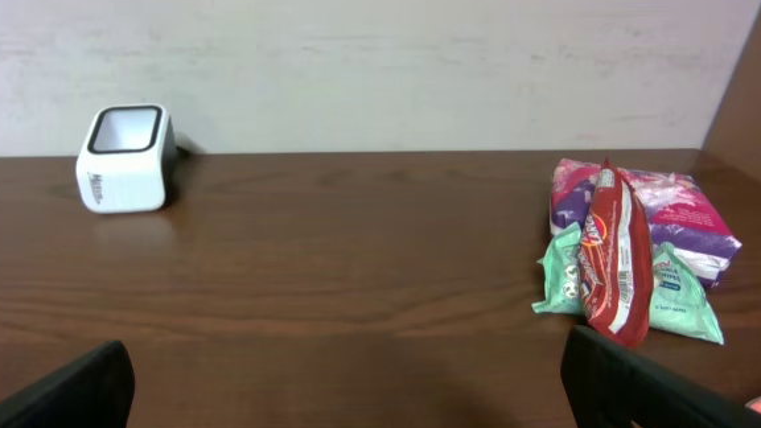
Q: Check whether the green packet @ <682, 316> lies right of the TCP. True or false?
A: true
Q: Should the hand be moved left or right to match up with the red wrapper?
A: right
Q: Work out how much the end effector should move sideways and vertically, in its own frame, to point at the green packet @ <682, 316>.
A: 24.7 centimetres right and 12.0 centimetres down
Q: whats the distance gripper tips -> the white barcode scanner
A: roughly 42.6 centimetres
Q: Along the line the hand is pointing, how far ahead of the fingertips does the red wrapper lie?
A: roughly 19.8 centimetres
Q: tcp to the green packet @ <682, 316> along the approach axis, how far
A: roughly 17.8 centimetres
